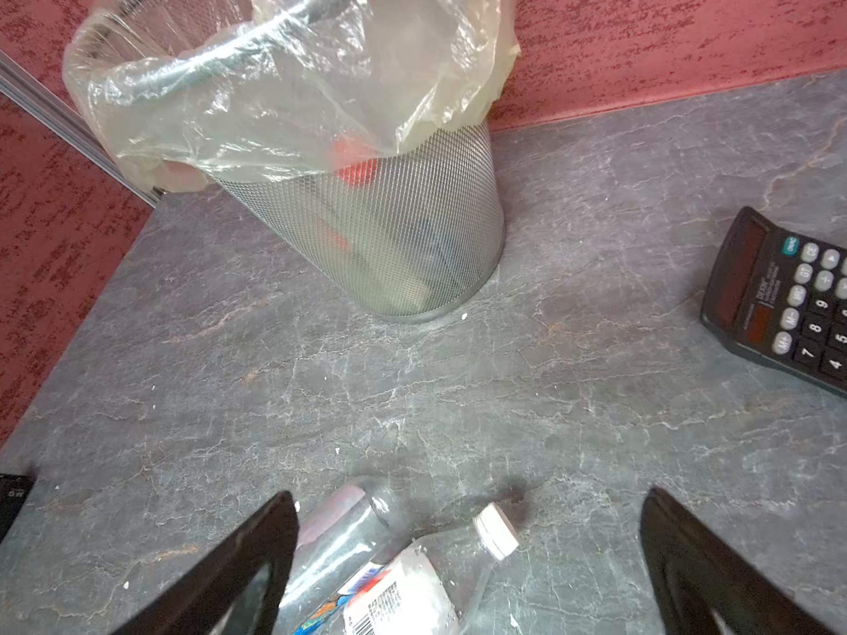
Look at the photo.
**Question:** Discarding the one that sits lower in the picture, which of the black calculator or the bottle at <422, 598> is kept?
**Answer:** The black calculator

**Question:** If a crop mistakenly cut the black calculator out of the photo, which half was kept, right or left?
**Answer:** Left

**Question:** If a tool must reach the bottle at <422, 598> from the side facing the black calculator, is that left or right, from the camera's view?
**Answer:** Right

